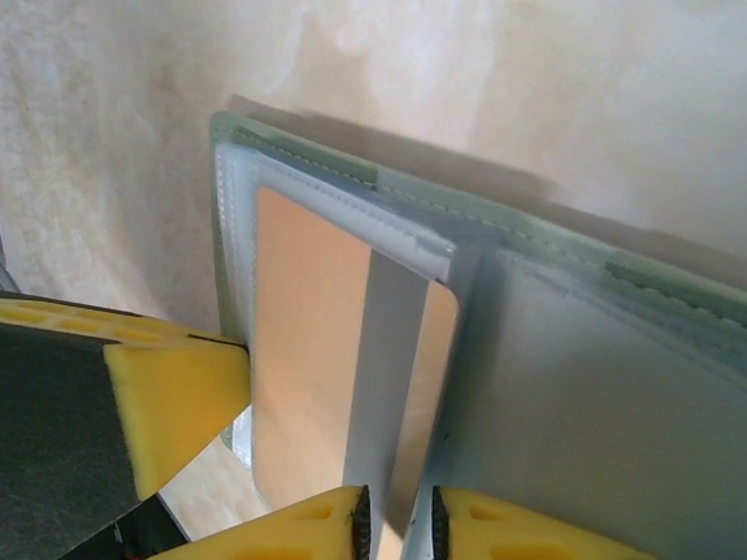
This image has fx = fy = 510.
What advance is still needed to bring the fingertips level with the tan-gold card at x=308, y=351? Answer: Around 2.4cm.
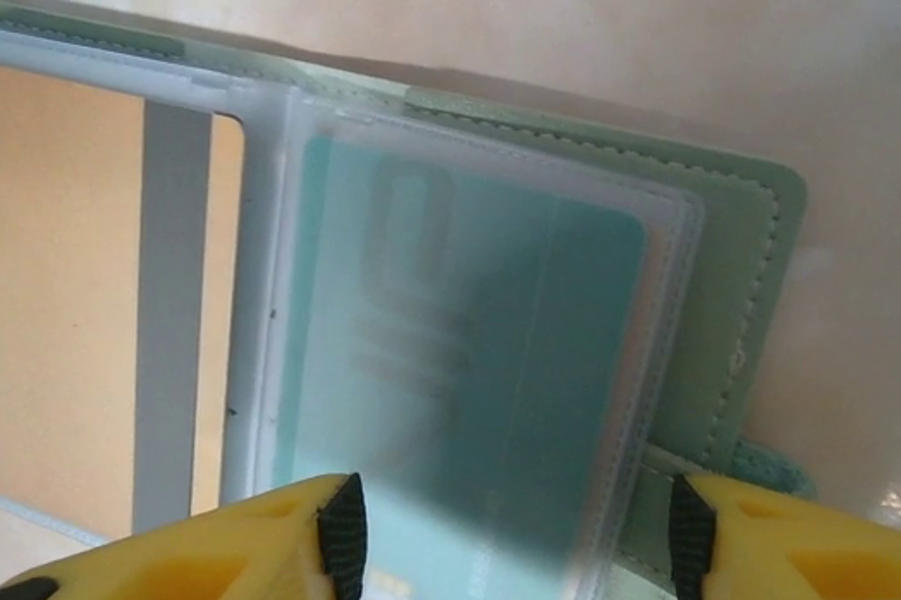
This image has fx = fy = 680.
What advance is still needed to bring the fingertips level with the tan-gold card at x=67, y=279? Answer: Around 3.9cm.
